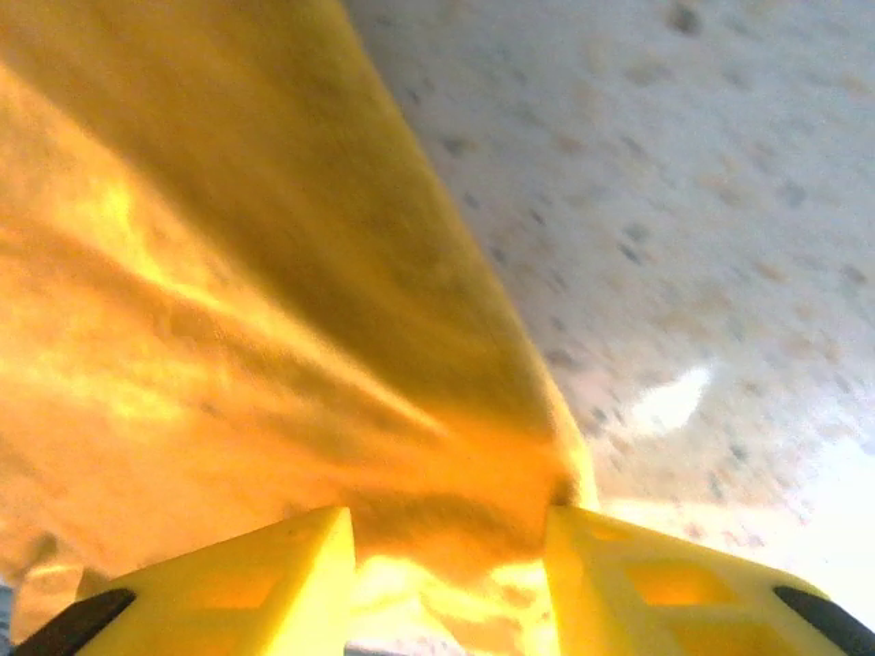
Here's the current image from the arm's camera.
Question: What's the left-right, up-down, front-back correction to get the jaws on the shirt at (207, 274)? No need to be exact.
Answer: 37 millimeters to the left; 44 millimeters up; 9 millimeters forward

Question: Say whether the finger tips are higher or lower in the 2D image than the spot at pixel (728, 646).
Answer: higher

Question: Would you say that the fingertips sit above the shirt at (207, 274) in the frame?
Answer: no

